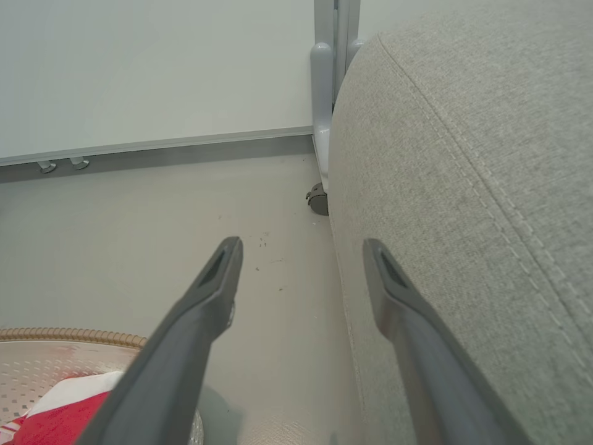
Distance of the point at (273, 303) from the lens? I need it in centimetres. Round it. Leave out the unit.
46

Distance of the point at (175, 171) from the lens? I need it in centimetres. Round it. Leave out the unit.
69

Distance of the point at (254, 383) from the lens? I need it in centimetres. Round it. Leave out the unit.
38

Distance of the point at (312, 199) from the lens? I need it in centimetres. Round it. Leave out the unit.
56

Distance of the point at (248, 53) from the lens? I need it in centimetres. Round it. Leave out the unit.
53

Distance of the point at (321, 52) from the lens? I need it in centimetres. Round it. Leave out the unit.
53

